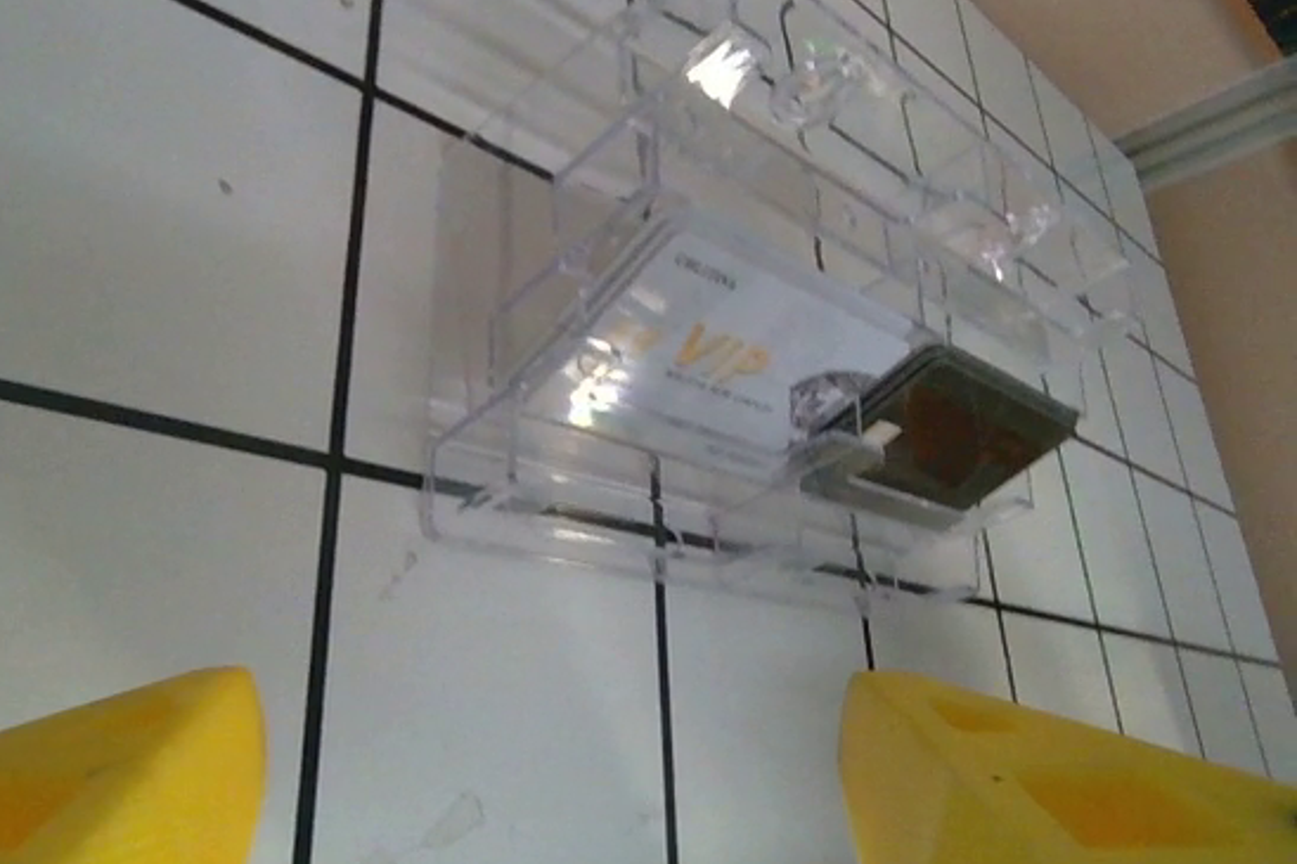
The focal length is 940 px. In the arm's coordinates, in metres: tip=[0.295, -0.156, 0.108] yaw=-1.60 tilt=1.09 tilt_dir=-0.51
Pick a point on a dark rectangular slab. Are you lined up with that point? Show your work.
Dark rectangular slab: pixel (954, 427)
Spot straight below the gripper: (169, 754)
Offset right in the image ≈ 0.183 m
Offset up in the image ≈ 0.090 m
Image right, in the arm's axes = (cos(yaw), sin(yaw)) = (cos(-1.60), sin(-1.60)) = (-0.029, -1.000)
Image up, in the arm's axes = (-sin(yaw), cos(yaw)) = (1.000, -0.029)
Move = offset right × image right + offset up × image up = 0.183 × (-0.029, -1.000) + 0.090 × (1.000, -0.029) = (0.085, -0.186) m
New position = tip + move = (0.295, -0.156) + (0.085, -0.186) = (0.380, -0.342) m
Distance to move = √(0.085² + (-0.186)²) = 0.205 m
Lined up (within 0.02 m)? 0.205 ≥ 0.02, so no
